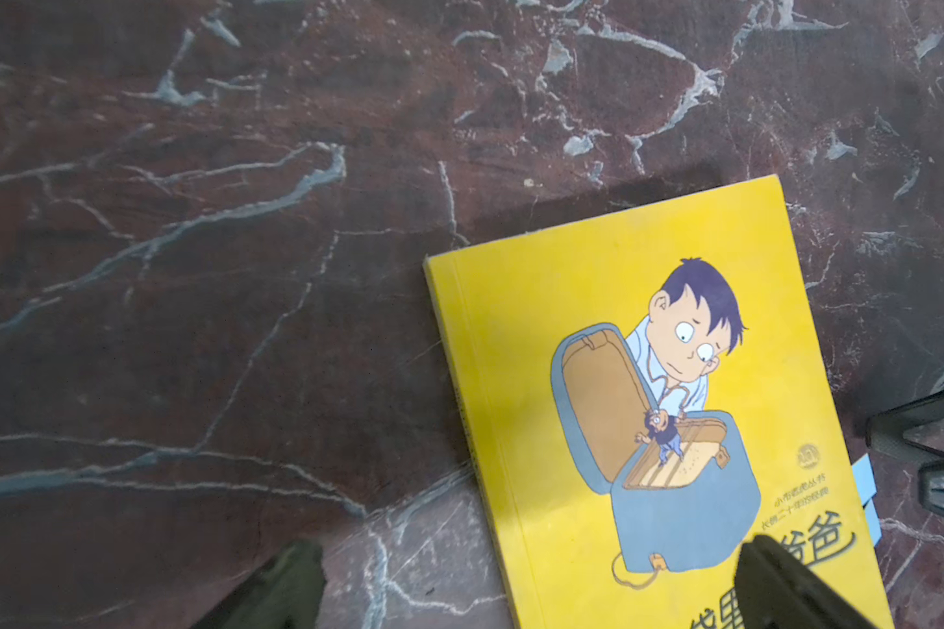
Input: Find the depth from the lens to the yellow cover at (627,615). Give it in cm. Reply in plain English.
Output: 15.3cm from the camera.
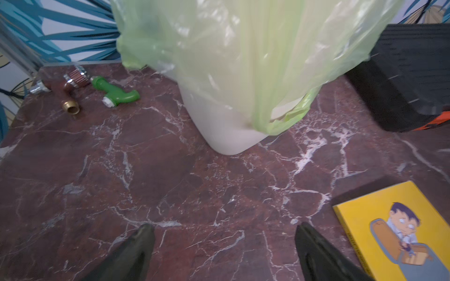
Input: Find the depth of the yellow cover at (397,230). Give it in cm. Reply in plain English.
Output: 24.8cm from the camera.
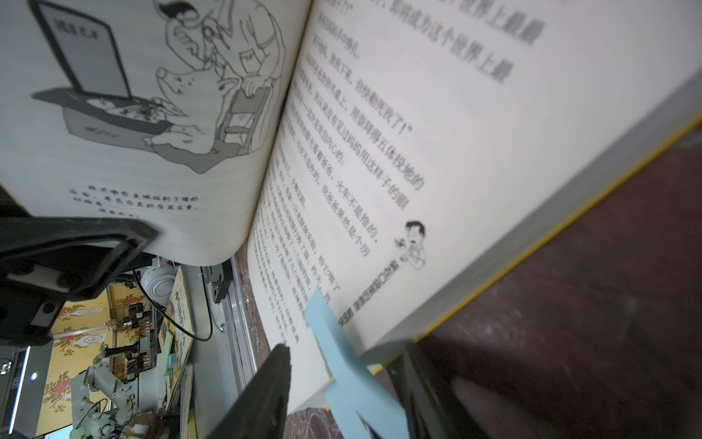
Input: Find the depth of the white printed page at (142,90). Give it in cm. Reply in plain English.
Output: 9.1cm from the camera.
